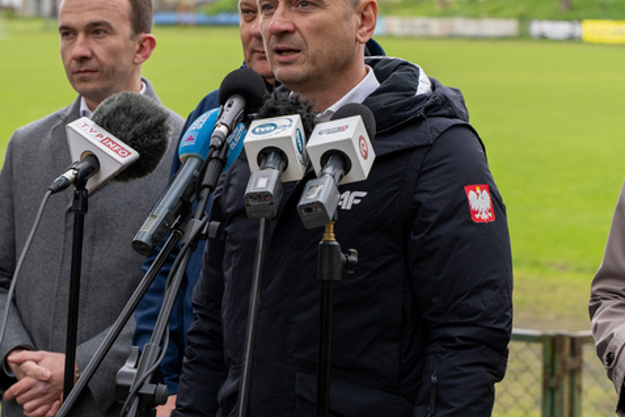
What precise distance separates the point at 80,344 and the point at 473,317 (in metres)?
1.70

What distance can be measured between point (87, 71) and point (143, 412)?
2.12m

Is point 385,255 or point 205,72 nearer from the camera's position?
point 385,255

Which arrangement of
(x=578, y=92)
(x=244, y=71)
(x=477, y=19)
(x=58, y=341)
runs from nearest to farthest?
(x=244, y=71) → (x=58, y=341) → (x=578, y=92) → (x=477, y=19)

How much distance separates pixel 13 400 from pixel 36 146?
3.11 ft

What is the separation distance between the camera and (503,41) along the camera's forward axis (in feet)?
193

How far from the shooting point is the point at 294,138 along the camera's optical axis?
2320 millimetres

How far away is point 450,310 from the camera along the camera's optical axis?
2858mm

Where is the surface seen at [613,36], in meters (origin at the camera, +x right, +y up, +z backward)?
(15.36, 8.79, -57.52)

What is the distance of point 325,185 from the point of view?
2204mm

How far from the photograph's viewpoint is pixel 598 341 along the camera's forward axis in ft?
10.8

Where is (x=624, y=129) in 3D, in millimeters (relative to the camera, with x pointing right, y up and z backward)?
(6690, 1705, -24297)

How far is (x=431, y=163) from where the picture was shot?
293cm

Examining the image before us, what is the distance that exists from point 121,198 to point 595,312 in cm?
174

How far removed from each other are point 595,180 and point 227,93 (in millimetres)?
17085

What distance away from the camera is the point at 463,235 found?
286 cm

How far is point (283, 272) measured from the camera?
2950mm

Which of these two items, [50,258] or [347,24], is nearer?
[347,24]

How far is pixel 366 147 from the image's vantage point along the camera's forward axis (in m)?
2.35

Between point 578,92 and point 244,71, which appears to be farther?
point 578,92

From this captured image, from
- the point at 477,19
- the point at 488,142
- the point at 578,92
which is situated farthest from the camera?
the point at 477,19

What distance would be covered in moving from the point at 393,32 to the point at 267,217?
63.0 meters

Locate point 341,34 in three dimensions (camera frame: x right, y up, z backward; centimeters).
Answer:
(8, 47, -306)
